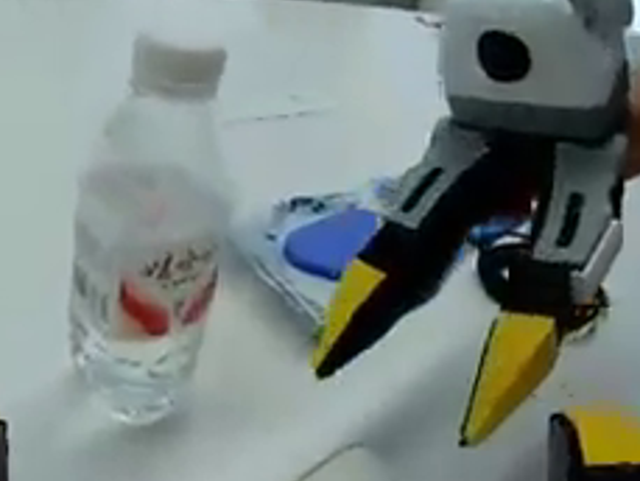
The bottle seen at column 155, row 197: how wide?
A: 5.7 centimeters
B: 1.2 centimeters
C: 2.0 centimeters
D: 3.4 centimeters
A: 5.7 centimeters
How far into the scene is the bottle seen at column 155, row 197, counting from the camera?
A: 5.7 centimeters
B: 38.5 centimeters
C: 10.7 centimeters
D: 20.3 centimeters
D: 20.3 centimeters
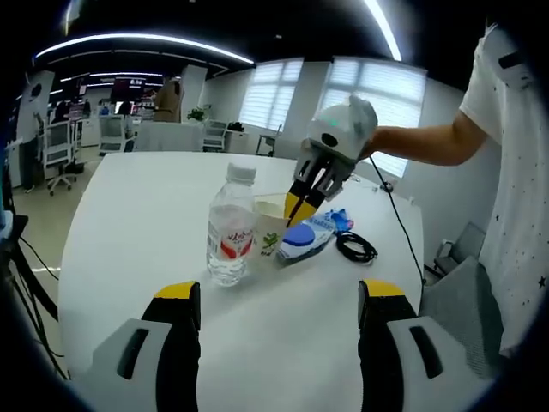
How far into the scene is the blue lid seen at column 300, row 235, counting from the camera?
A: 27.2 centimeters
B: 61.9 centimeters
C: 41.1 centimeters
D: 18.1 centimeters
C: 41.1 centimeters
